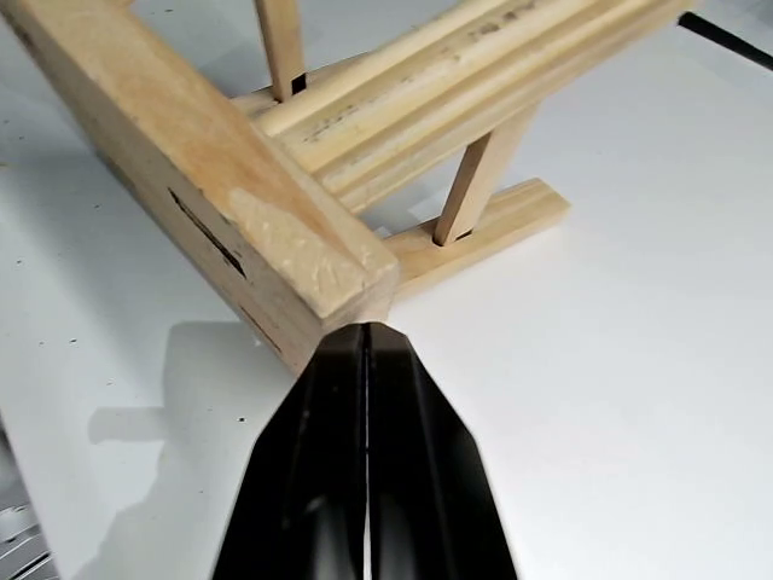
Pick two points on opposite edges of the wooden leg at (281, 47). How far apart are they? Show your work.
Physical span ≈ 1.9 cm
Endpoints: (266, 51), (301, 44)
Span in pixels = √((301 - 266)² + (51 - 44)²) = 36 px
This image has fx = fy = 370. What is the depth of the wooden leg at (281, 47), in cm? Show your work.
Distance from the camera = focal length · physical span / span in pixels = 370 · 1.9 / 36 = 19.5 cm
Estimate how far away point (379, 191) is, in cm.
11.8
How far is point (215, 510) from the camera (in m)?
0.165
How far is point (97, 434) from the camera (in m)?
0.175
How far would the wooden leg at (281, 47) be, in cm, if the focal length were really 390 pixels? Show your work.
Distance from the camera = focal length · physical span / span in pixels = 390 · 1.9 / 36 = 20.6 cm
